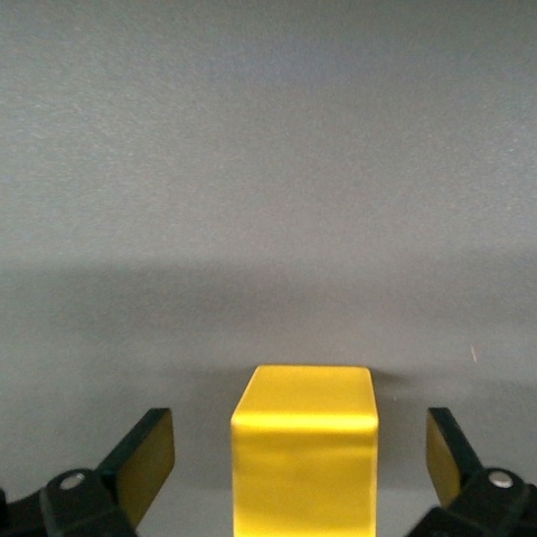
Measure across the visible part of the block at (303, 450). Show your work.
True size ≈ 4.9 cm
Endpoints: (232, 450), (377, 450)
Size in the image = 377 − 232 = 145 px
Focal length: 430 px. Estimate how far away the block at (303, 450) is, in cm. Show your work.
Depth = focal length × true size ÷ size in the image = 430 × 4.9 ÷ 145 = 14.5 cm
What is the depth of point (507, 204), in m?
0.177
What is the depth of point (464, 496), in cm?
9.8
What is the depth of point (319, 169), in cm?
17.6
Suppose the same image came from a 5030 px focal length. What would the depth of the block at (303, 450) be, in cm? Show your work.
Depth = focal length × true size ÷ size in the image = 5030 × 4.9 ÷ 145 = 170.0 cm
